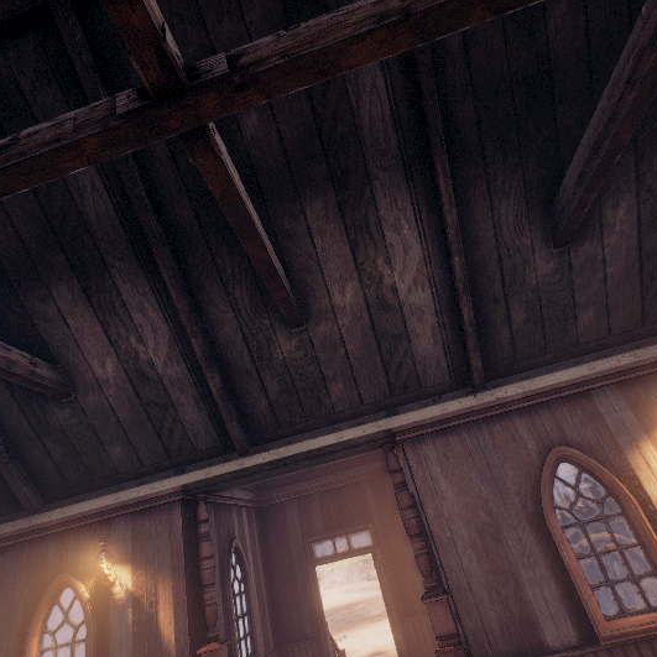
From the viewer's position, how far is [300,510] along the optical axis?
9853 mm

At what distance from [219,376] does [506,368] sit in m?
4.62

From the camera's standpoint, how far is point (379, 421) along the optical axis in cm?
645

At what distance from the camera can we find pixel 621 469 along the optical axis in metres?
5.72

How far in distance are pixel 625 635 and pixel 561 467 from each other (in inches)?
2548

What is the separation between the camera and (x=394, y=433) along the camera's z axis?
252 inches

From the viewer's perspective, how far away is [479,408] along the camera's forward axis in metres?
6.29

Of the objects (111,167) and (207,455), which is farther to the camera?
(207,455)

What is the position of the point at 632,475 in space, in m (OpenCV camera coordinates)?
(4.17, 2.03, 5.67)

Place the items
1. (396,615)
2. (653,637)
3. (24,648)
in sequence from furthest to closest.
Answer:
(396,615) → (24,648) → (653,637)

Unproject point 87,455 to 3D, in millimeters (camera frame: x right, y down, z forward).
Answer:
(-4232, 2235, 6647)

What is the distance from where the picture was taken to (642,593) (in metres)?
5.11

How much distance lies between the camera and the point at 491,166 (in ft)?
18.4

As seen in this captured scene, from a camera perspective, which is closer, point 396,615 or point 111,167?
point 111,167

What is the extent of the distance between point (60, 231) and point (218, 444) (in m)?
4.11

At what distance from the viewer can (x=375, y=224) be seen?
5.73 meters

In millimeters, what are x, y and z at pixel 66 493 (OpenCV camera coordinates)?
(-4770, 2991, 6859)

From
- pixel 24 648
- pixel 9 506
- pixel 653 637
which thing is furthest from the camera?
pixel 9 506

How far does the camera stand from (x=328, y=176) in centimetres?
550

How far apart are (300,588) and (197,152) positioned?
9560 millimetres

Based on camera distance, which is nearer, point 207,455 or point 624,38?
point 624,38

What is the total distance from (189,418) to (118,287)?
7.91 feet

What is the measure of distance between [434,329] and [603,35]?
13.8 feet
